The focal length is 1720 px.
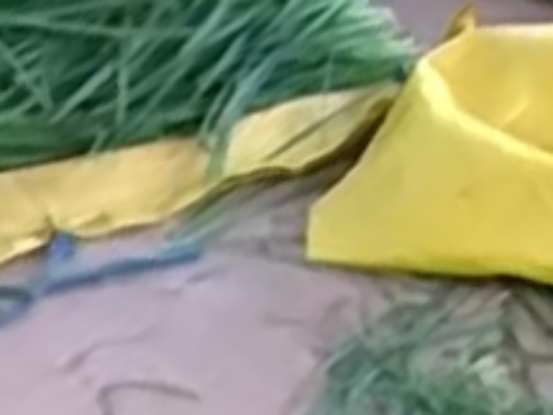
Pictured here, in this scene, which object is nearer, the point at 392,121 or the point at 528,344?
the point at 528,344

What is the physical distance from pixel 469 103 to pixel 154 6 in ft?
0.93

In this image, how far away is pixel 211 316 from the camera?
124.9 centimetres

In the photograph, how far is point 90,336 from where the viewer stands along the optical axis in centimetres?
122.7

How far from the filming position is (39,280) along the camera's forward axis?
128.5 centimetres

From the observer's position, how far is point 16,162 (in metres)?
1.39

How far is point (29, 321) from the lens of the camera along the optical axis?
124.6cm

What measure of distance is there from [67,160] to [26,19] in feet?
0.43

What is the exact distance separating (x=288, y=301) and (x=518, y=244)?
0.572 ft

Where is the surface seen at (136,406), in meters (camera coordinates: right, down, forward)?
(-0.094, 0.134, 1.166)

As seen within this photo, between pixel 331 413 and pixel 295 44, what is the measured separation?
1.443 ft

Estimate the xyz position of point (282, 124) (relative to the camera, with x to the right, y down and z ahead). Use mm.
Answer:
(5, -70, 1438)

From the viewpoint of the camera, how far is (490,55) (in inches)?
52.38

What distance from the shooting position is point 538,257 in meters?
1.26

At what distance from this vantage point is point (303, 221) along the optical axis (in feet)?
4.38

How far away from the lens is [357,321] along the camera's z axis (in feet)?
4.10

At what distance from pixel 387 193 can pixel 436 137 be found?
5.5 cm

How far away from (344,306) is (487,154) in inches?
6.01

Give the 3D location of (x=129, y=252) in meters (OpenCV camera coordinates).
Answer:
(-0.112, 0.034, 1.307)
